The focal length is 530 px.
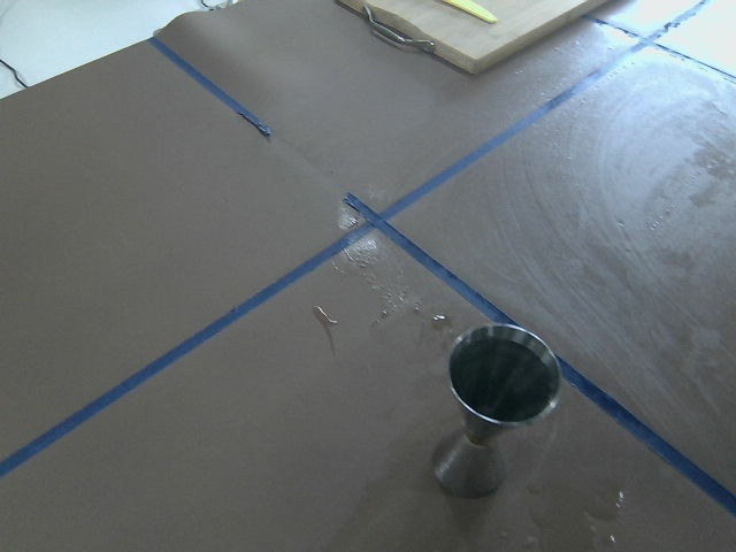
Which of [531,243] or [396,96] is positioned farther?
[396,96]

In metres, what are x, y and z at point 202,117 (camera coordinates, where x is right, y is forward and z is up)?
(-0.163, 0.527, 0.159)

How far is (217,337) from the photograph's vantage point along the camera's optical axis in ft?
1.226

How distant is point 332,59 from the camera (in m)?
0.585

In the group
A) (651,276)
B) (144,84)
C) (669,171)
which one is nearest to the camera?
(651,276)

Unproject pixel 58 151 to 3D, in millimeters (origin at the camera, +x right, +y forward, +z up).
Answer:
(-292, 502, 121)

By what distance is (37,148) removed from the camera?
0.505m

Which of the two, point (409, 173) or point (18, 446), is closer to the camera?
point (18, 446)

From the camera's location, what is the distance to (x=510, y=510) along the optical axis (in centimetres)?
29.8

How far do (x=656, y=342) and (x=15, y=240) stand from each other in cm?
49.4

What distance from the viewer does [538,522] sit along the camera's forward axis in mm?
294

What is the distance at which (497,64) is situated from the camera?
1.869 feet

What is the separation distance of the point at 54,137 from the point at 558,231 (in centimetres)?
47.2

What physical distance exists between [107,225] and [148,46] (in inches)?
11.01

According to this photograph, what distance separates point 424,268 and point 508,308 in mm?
69

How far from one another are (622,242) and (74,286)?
16.62 inches

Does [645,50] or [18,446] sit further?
[645,50]

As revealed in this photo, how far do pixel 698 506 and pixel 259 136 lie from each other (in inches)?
17.45

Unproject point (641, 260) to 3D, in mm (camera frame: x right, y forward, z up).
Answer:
(206, 404, 14)

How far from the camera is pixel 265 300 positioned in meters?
0.392

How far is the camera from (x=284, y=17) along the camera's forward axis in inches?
25.31

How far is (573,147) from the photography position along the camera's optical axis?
1.592 ft

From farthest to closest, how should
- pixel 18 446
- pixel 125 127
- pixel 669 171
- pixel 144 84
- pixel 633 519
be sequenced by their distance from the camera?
pixel 144 84, pixel 125 127, pixel 669 171, pixel 18 446, pixel 633 519
